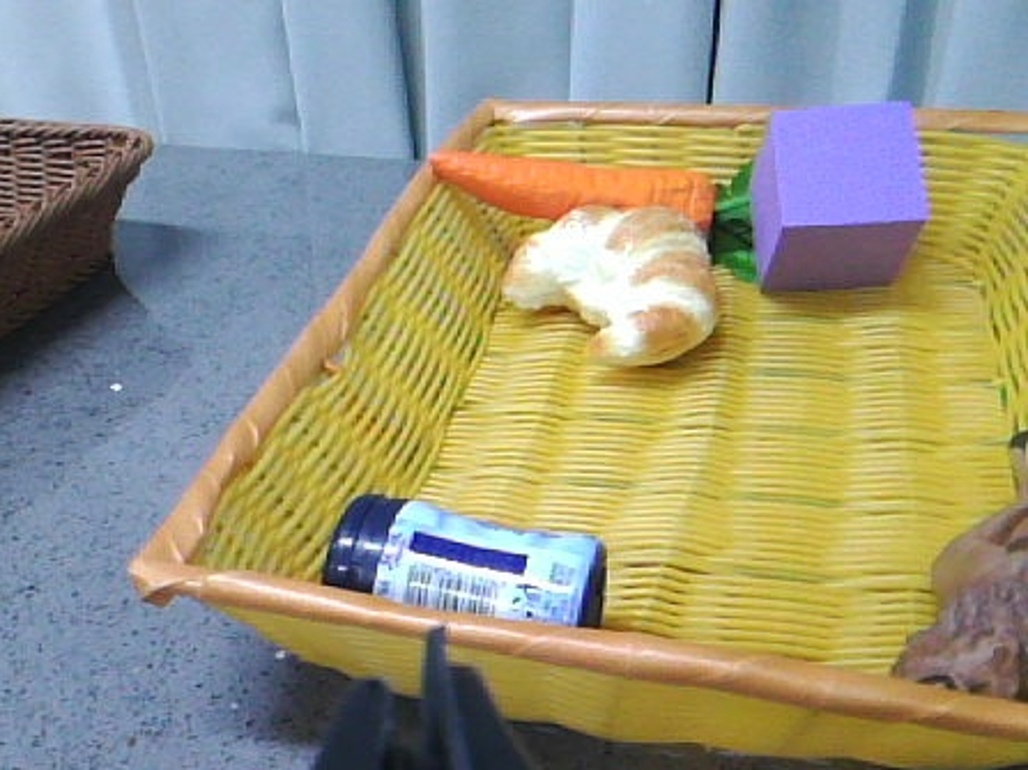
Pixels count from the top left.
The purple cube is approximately 0.074 m in width.
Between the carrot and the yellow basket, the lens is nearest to the yellow basket.
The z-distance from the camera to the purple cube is 0.482 m.
